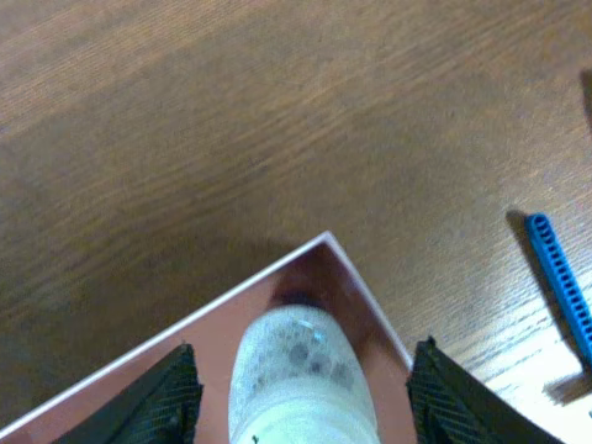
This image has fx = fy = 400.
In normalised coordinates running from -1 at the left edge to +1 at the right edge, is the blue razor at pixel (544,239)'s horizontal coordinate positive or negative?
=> Positive.
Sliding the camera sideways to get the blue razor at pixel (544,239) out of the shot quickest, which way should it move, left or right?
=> Left.
